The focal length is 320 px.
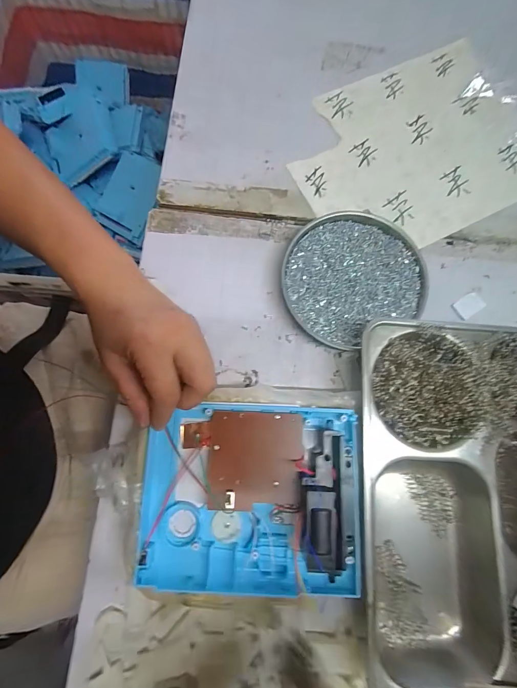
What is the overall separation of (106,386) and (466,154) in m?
0.48

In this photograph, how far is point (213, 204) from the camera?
13.25 inches

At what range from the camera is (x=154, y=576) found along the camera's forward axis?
24.1 centimetres

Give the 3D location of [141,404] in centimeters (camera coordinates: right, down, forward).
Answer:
(-9.1, 4.7, 25.1)

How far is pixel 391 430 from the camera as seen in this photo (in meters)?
0.27

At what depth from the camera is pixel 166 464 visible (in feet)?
0.89

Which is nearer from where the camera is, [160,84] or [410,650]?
[410,650]

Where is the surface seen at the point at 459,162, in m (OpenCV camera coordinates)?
(0.221, -0.199, 0.354)

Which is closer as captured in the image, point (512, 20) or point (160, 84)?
point (512, 20)

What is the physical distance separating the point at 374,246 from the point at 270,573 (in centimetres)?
30.6

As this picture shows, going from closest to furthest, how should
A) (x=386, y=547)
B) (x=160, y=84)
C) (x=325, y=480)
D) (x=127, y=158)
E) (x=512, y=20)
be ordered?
(x=325, y=480) < (x=386, y=547) < (x=512, y=20) < (x=127, y=158) < (x=160, y=84)

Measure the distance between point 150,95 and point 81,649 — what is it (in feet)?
4.42

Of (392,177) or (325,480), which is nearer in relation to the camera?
(325,480)

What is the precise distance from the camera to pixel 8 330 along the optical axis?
1.167 feet

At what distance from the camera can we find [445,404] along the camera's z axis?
26.9 cm

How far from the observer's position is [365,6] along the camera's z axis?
796mm

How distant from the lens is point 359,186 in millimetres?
348

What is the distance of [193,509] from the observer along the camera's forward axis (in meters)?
0.26

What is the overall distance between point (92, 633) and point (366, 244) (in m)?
0.42

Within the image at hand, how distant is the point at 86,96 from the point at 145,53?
0.39m

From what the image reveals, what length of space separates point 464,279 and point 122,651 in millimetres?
458

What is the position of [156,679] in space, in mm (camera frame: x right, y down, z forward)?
(-79, 260, 250)

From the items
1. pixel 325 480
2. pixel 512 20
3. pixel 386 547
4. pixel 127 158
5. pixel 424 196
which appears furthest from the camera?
pixel 127 158
